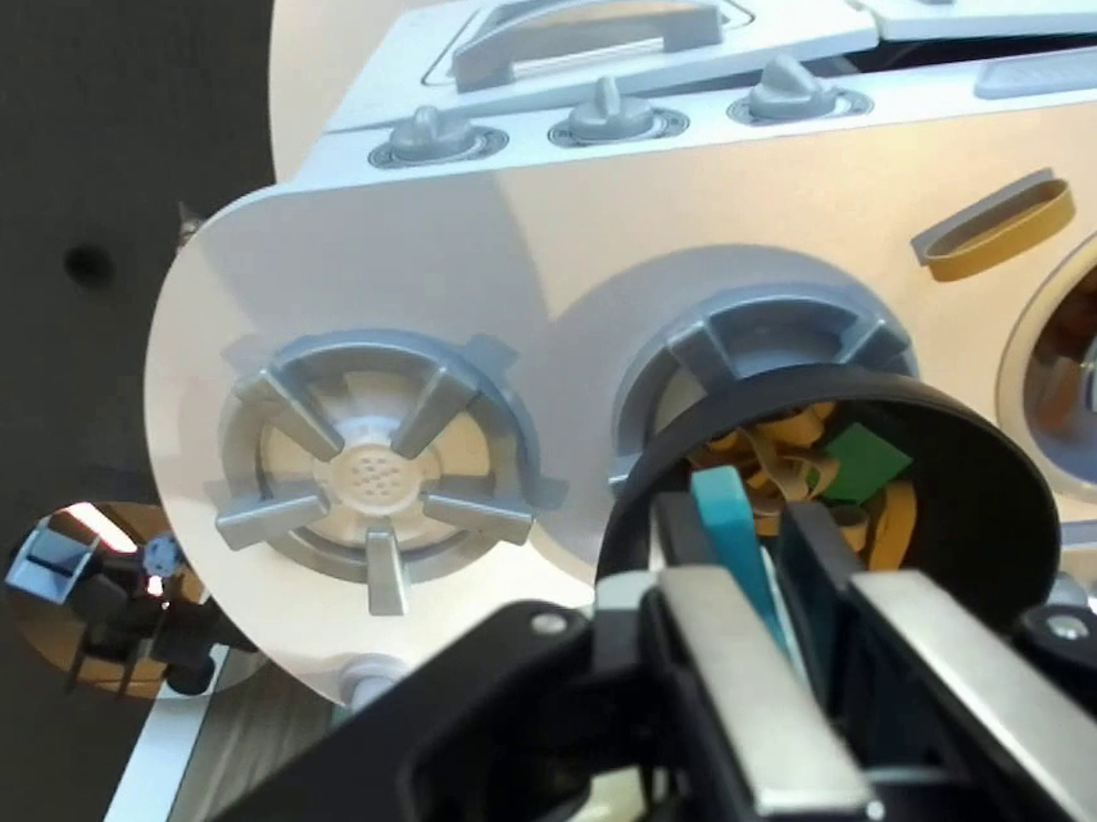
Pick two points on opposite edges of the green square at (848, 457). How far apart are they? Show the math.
True size ≈ 3.0 cm
Endpoints: (832, 438), (877, 493)
Apparent size = √((877 - 832)² + (493 - 438)²) = 71 px
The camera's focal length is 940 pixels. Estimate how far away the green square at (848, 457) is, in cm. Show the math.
Depth = focal length · true size / apparent size = 940 · 3.0 / 71 = 39.7 cm
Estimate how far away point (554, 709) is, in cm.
11.0
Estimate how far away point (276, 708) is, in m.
1.782
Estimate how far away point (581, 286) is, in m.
0.376
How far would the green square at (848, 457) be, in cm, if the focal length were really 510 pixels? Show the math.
Depth = focal length · true size / apparent size = 510 · 3.0 / 71 = 21.5 cm
